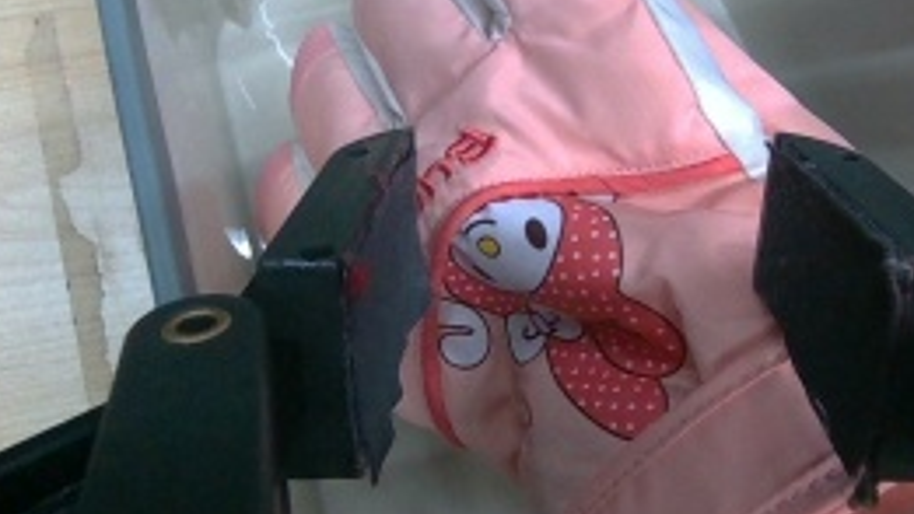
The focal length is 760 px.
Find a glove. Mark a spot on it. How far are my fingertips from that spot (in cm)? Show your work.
Where the fingertips would meet: pixel (586, 218), depth ≈ 11.4 cm
Glove: pixel (597, 365), depth ≈ 11.0 cm
Ahead = object depth - fingertip depth = 11.0 - 11.4 = -0.4 cm
Right of the fingertips ≈ 0.1 cm
Down from the fingertips ≈ 2.1 cm
Total distance = sqrt(ahead^2 + right^2 + down^2) = sqrt((-0.4)^2 + 0.1^2 + 2.1^2) = 2.1 cm
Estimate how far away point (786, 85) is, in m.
0.254
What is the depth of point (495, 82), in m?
0.120
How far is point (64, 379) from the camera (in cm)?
19.5
